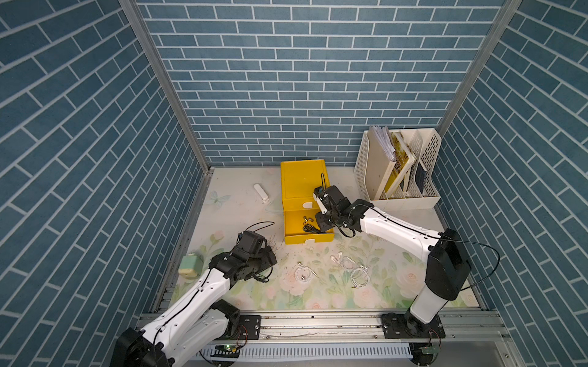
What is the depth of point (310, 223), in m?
0.915
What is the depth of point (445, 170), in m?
1.066
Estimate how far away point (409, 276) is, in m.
0.865
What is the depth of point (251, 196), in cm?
110.8
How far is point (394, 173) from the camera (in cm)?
98.5
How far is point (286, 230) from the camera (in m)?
0.896
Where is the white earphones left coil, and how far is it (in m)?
(303, 273), 0.869 m
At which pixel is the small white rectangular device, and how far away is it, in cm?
(262, 194), 108.4 cm
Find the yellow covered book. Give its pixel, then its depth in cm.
(404, 160), 91.7 cm
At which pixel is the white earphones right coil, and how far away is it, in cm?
(359, 277), 85.6 cm
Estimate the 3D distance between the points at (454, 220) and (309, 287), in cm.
71.0
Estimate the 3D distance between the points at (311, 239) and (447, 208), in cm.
69.3
